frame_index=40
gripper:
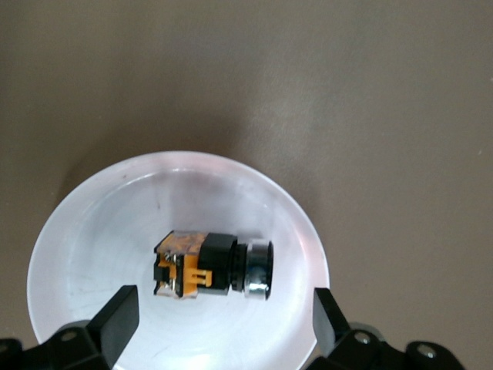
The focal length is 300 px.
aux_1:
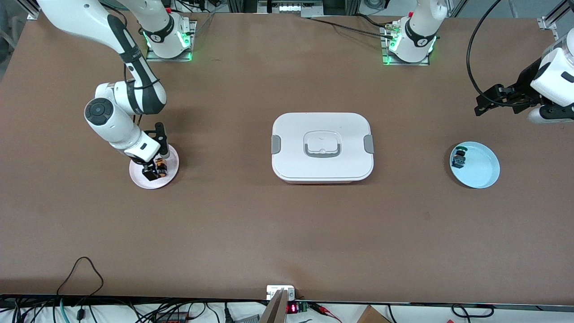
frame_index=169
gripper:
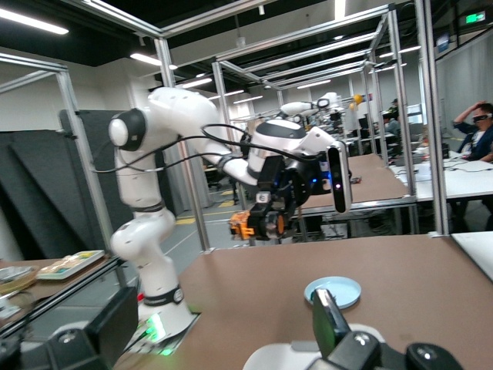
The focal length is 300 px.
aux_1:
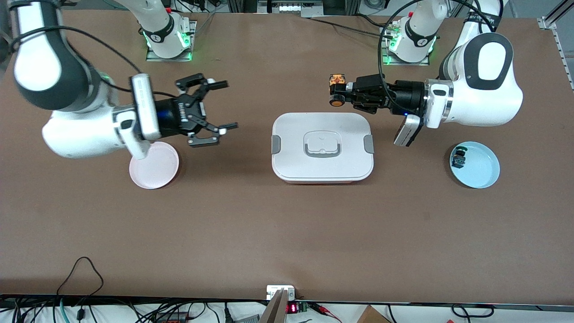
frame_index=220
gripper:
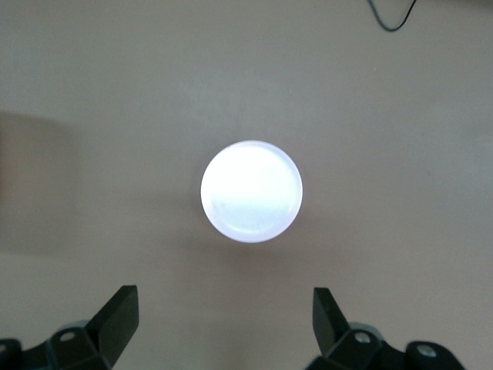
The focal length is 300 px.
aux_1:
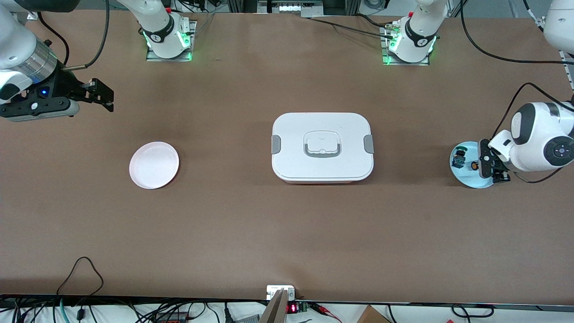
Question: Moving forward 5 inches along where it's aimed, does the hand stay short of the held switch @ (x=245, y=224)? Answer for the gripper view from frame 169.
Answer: yes

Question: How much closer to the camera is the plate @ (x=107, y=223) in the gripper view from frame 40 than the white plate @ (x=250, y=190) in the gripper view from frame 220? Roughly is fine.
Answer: 15 inches

